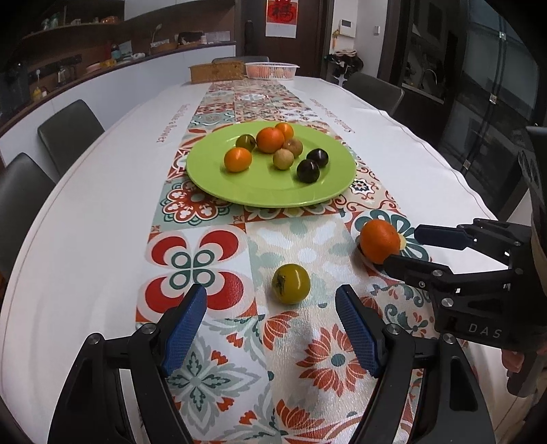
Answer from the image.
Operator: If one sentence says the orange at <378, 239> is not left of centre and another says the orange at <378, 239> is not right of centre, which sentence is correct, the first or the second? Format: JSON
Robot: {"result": "the first"}
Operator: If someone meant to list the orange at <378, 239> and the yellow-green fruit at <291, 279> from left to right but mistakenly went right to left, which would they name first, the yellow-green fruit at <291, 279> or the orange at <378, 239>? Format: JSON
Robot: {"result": "the orange"}
